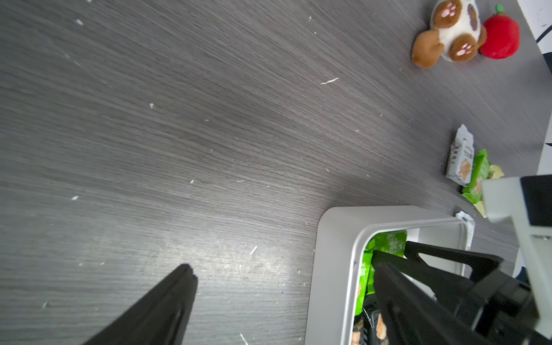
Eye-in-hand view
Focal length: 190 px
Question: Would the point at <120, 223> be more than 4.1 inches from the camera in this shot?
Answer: Yes.

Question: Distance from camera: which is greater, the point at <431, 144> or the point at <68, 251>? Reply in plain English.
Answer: The point at <431, 144> is further.

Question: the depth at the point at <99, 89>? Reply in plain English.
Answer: About 4.9 inches.

